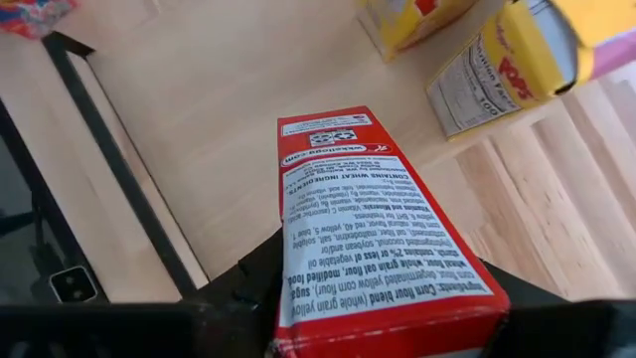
Taking depth into account, what's the distance between the narrow printed panel near <397, 299> and the red box near <383, 229>?
0.018 m
Need depth of the narrow printed panel near <397, 299> from the camera.
(A) 0.113 m (B) 0.031 m (C) 0.059 m
(C) 0.059 m
How far back from the lens is the red box near <383, 229>?
(A) 0.015 m (B) 0.162 m (C) 0.034 m (D) 0.074 m
(D) 0.074 m
How far is the surface at <96, 86> away from the surface at <521, 150>?
(A) 0.410 m (B) 0.807 m (C) 1.133 m (D) 0.575 m
(A) 0.410 m
